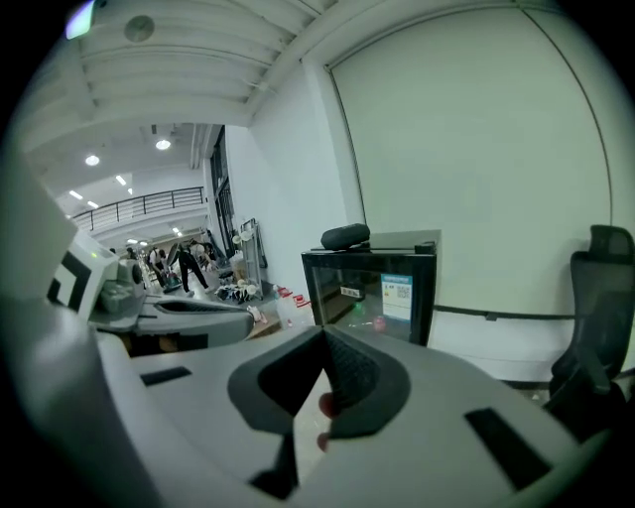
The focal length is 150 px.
how far away is the spot at pixel (x=223, y=127) from the camera in this shot
(A) 6.17 m
(B) 3.21 m

(B)

What is the distance between the camera and the spot at pixel (x=445, y=210)?
(A) 0.72 m
(B) 0.44 m
(C) 0.27 m

(A)

Report the depth value at the spot at pixel (x=258, y=213).
(A) 0.23 m
(B) 0.46 m
(C) 0.93 m
(D) 1.88 m

(D)

How far away does the spot at pixel (x=205, y=196) sit from the point where this was shot?
(A) 4.96 m
(B) 9.18 m

(A)

How far away from the viewer does the spot at pixel (x=361, y=214) sit?
(A) 2.64 m
(B) 0.71 m
(C) 1.70 m
(D) 1.10 m

(D)

How far is the spot at pixel (x=361, y=214) located from the spot at pixel (x=205, y=196)?
(A) 6.49 m
(B) 10.46 m

(A)

